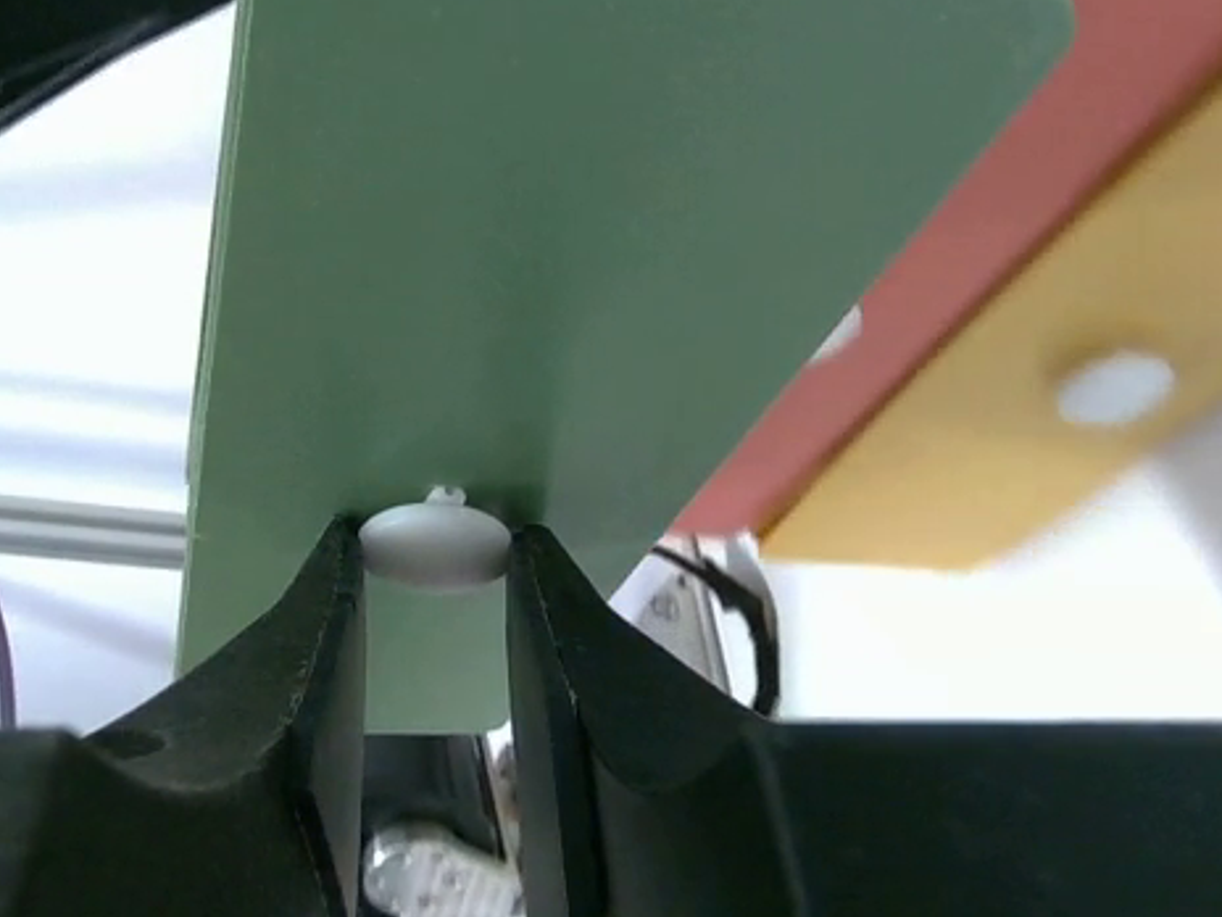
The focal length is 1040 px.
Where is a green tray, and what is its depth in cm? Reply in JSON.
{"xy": [628, 43], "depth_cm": 8.4}
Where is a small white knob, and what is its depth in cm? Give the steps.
Pixel: (438, 544)
Endpoints: (362, 540), (509, 540)
Apparent span = 509 - 362 = 147 px
Real span: about 1.9 cm
Depth = focal length * real span / apparent span = 1040 * 1.9 / 147 = 13.4 cm
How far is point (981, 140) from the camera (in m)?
0.09
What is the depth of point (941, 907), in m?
0.03
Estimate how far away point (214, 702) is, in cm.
8.4
